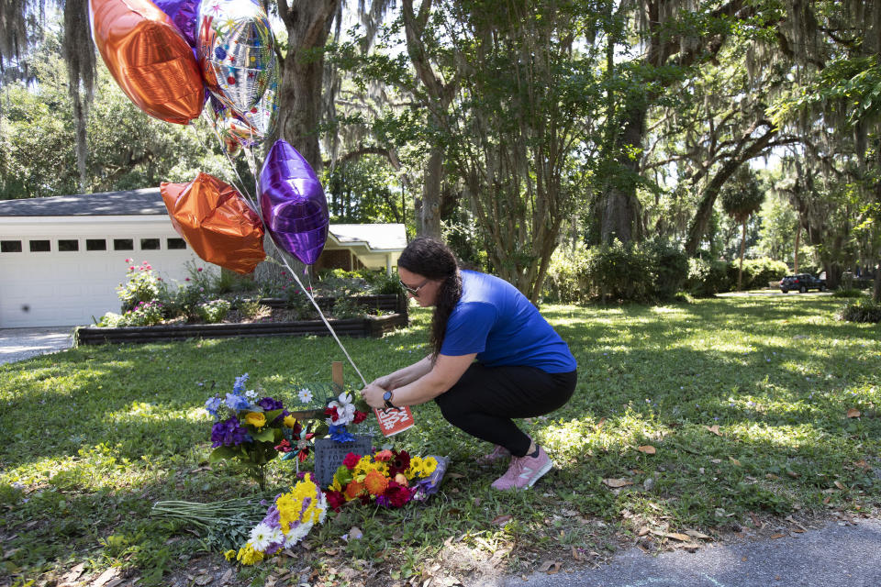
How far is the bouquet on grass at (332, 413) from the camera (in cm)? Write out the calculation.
Edge pixels: (292, 413), (368, 413)
True span: about 36.7 cm
Apparent span = 368 - 292 = 76 px
Focal length: about 540 px
Distance = focal length * true span / apparent span = 540 * 36.7 / 76 = 260.8 cm
